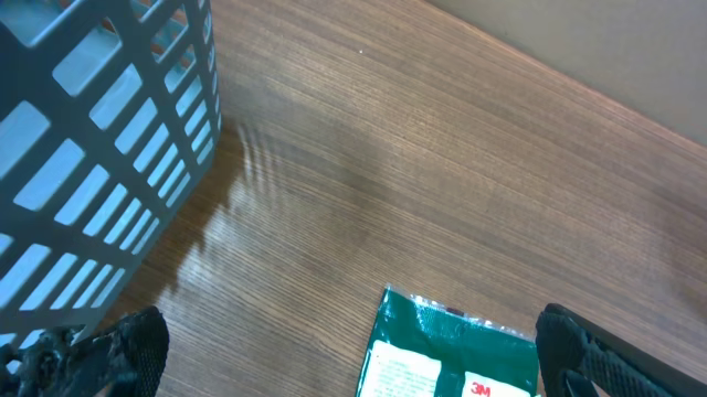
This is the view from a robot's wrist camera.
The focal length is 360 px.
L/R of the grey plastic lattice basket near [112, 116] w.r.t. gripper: left
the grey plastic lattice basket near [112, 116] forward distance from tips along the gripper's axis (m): 0.075
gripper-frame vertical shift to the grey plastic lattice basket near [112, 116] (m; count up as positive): 0.039
